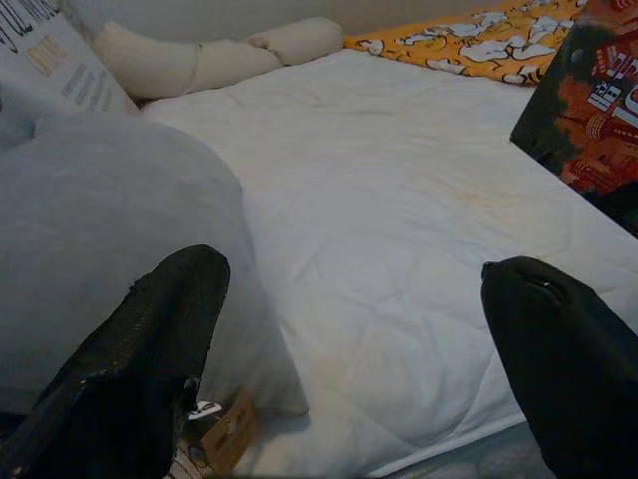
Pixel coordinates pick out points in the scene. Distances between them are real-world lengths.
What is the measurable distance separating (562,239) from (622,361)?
1.482 feet

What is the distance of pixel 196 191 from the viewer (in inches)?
13.99

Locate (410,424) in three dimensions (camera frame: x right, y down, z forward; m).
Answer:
(0.076, 0.157, 0.344)

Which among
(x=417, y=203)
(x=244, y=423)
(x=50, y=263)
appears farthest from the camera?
(x=417, y=203)

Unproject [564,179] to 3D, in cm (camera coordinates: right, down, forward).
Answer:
(17.5, -4.4, 28.9)

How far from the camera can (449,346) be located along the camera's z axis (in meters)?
0.371

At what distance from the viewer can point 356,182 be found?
59.9 cm

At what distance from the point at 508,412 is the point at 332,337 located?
0.563 ft

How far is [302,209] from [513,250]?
0.269 metres

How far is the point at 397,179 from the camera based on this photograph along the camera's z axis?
1.941 feet

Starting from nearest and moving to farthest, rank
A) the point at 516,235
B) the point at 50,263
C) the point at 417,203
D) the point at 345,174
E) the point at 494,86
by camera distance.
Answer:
the point at 50,263
the point at 516,235
the point at 417,203
the point at 345,174
the point at 494,86

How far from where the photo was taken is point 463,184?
0.558m

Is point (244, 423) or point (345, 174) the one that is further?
point (345, 174)

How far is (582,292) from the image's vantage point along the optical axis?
0.244 ft

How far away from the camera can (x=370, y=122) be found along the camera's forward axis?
788 millimetres

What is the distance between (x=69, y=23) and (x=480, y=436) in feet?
3.474

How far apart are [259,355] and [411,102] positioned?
2.297 ft

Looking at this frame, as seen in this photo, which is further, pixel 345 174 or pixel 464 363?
pixel 345 174

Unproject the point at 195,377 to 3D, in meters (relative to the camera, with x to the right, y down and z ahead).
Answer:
(-0.025, 0.028, 0.081)

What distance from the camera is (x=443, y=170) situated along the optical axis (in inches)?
23.45

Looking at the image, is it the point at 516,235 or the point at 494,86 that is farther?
the point at 494,86

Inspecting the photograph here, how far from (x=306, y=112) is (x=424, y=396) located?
2.228 feet

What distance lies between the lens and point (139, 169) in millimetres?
337
